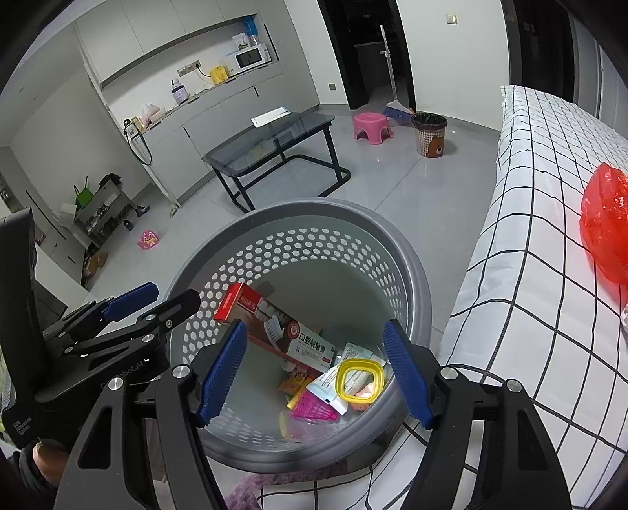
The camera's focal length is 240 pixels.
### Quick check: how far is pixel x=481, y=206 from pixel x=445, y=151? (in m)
0.63 m

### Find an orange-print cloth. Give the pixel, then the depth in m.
No orange-print cloth in view

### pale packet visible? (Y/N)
Y

